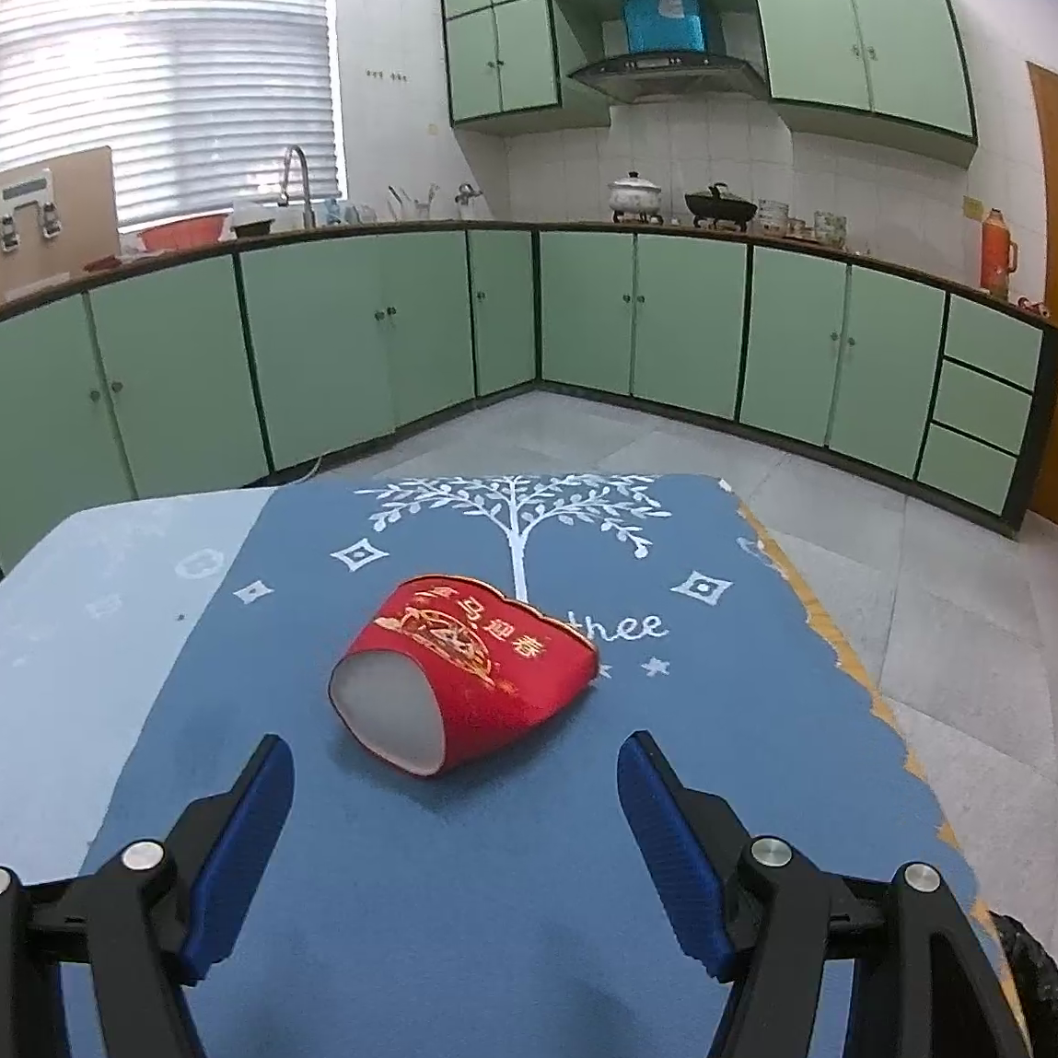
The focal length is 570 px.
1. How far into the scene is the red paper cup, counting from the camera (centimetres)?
18.8 centimeters
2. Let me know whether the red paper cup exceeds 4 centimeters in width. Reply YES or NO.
YES
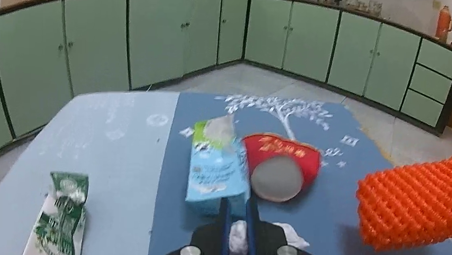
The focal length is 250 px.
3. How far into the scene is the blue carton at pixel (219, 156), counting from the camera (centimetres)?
24.2 centimeters
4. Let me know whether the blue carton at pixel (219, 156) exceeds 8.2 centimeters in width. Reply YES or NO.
NO
